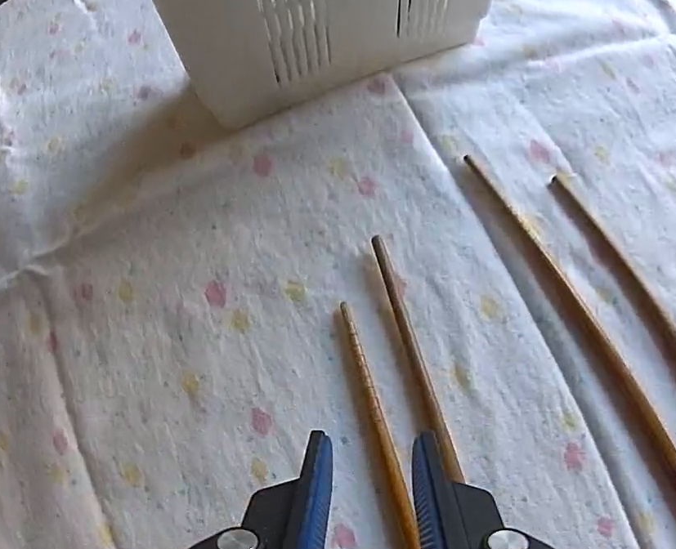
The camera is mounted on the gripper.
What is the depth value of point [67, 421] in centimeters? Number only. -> 17.4
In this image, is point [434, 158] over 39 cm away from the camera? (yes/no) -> No.
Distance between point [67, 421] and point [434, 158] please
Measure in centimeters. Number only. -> 18.2
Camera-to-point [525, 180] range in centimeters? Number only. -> 19.5
